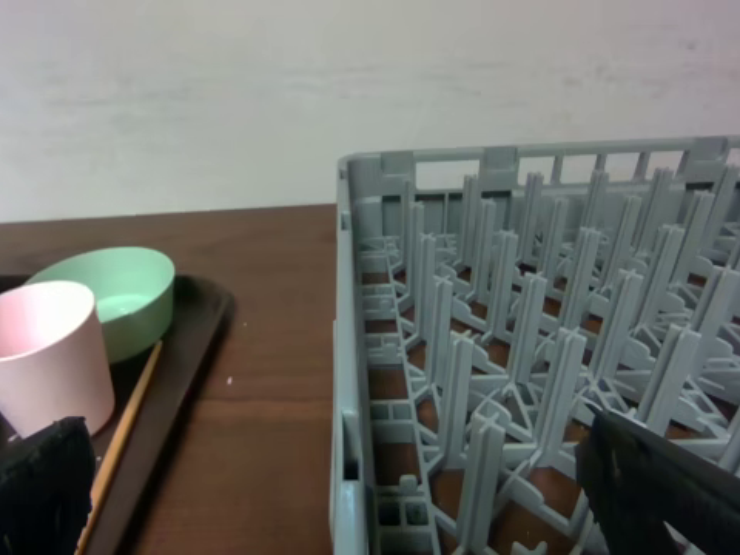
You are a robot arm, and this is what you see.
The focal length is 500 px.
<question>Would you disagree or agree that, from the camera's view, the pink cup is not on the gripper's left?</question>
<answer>disagree</answer>
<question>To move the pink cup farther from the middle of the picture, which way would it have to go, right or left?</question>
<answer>left</answer>
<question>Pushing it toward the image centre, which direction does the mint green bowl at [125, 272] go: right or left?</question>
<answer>right</answer>
